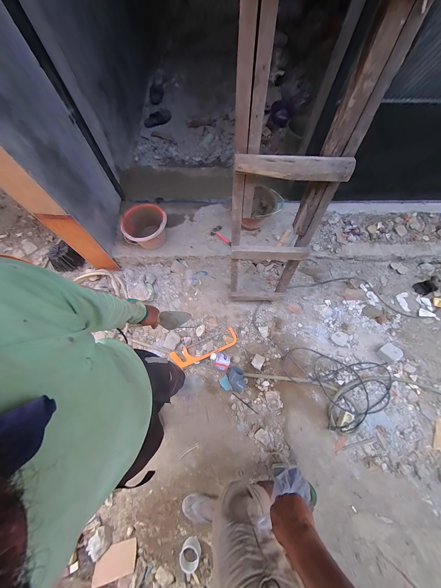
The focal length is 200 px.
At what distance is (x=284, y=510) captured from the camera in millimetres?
452

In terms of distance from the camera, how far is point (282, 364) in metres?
1.355

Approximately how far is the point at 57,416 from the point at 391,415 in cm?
173.2

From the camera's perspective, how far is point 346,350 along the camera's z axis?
1361 mm

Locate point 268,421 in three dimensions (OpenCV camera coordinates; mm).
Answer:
(291, 780, 1250)

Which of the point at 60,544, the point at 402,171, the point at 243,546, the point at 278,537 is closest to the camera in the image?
the point at 60,544

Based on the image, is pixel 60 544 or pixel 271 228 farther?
pixel 271 228

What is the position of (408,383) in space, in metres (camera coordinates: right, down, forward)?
(1.203, 0.576, 1.308)

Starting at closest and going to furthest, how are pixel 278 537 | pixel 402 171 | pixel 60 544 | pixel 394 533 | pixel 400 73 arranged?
pixel 60 544 < pixel 278 537 < pixel 400 73 < pixel 394 533 < pixel 402 171

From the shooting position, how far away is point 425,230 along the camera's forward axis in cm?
154.5

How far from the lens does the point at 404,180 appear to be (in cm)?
152.5

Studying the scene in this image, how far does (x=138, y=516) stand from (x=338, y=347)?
148.1 cm

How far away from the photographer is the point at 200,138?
195.4cm

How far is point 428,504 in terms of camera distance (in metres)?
1.074

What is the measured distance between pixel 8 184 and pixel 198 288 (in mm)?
1030

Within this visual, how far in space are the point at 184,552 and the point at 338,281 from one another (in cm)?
179.2

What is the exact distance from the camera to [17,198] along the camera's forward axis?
911 mm

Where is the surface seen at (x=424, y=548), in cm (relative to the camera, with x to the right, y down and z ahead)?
(102.7, 128.1, 102.9)

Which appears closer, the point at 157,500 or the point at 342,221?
the point at 157,500

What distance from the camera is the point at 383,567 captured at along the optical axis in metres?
0.950

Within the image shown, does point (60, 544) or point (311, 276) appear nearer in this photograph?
point (60, 544)

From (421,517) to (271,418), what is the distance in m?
0.839

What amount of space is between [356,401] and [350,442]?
0.774 ft
